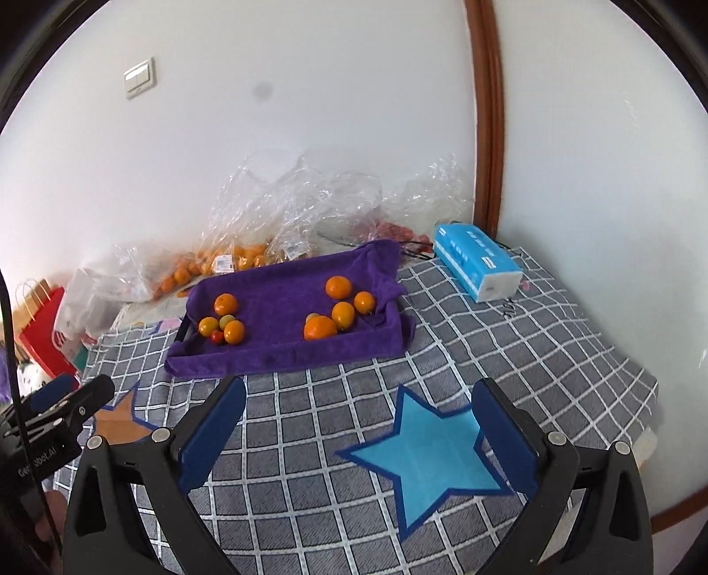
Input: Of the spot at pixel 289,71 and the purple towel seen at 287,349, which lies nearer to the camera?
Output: Of the spot at pixel 289,71 and the purple towel seen at 287,349, the one in front from the camera's view is the purple towel seen at 287,349.
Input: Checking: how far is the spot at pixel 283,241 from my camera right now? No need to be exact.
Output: In camera coordinates, the spot at pixel 283,241 has a depth of 493 mm.
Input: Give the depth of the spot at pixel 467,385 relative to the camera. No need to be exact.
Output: The camera sees the spot at pixel 467,385 at a depth of 270 mm.
